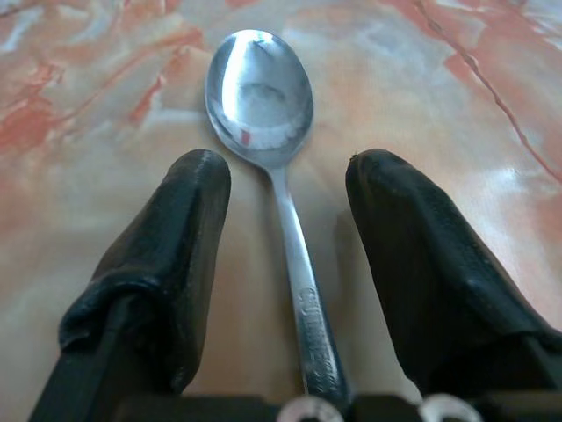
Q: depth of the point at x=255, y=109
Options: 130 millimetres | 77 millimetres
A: 130 millimetres
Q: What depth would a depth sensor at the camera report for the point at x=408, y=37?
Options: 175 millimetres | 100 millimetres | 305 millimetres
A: 175 millimetres
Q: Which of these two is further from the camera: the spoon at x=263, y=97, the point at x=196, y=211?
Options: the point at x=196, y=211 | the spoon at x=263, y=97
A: the spoon at x=263, y=97
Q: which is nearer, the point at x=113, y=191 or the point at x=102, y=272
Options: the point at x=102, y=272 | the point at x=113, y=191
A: the point at x=102, y=272
